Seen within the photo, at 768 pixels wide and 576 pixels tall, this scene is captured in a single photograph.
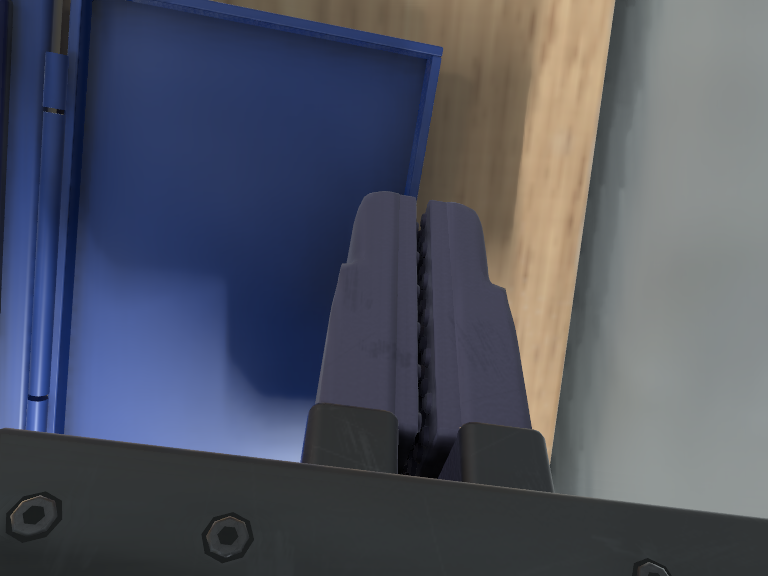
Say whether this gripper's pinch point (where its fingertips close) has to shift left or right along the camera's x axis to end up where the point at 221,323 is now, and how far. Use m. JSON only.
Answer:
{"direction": "left", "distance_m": 0.041}

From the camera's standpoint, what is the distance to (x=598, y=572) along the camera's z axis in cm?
6.4

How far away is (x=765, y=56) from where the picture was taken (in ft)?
0.412

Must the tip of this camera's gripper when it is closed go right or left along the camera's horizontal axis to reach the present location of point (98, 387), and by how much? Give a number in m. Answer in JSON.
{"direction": "left", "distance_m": 0.068}

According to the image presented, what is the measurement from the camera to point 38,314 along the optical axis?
127mm

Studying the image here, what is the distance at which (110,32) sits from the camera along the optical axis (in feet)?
0.411

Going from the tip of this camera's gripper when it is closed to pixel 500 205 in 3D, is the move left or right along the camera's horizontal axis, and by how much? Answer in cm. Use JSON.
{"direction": "right", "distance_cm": 2.5}

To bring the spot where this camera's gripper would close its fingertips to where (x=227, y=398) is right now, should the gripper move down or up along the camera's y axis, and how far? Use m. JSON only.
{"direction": "down", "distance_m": 0.030}

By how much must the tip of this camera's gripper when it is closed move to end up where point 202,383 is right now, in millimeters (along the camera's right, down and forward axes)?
(-46, 26, 12)

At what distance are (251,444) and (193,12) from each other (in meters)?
0.095

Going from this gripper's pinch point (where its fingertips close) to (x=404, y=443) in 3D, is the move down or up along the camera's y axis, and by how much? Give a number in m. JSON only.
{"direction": "down", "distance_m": 0.025}

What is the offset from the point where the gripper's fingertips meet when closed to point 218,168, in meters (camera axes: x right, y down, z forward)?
(-0.039, -0.022, 0.002)

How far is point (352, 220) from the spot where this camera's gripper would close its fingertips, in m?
0.018

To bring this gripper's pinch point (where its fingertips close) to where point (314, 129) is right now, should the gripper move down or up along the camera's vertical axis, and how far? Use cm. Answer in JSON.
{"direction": "up", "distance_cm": 3.0}

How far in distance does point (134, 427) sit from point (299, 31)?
0.311 feet

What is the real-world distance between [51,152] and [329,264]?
6.0cm

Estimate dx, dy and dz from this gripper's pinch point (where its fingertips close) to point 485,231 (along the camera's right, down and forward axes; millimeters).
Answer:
(22, -10, 27)

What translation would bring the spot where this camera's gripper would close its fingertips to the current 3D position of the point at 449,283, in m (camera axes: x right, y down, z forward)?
(0.007, 0.003, -0.029)

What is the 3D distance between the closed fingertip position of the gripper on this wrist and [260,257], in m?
0.033

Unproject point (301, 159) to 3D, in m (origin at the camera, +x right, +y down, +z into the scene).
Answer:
(-0.018, -0.028, 0.135)
